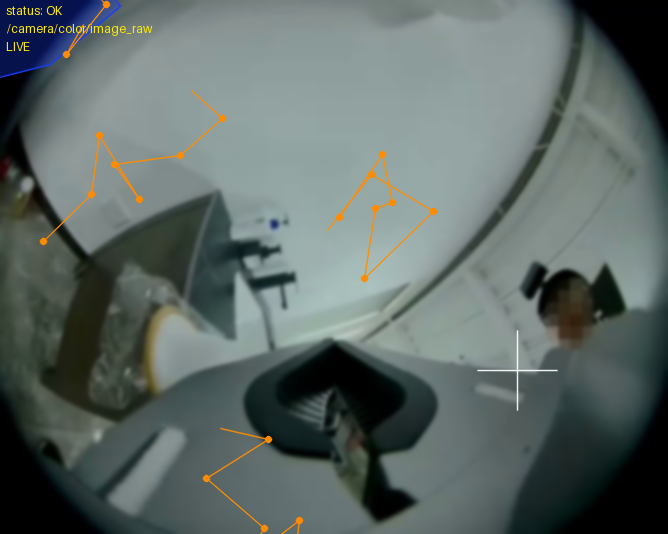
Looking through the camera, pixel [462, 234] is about 106.6 cm away.
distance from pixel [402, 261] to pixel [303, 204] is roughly 82.1 cm
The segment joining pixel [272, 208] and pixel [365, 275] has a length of 74.3 cm.
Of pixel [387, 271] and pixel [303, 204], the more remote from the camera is pixel [387, 271].
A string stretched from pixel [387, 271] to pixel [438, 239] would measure 43.4 cm.
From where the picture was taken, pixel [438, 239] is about 97.2 cm away.
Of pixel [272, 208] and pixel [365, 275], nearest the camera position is pixel [272, 208].
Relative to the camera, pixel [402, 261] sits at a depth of 103.8 cm.
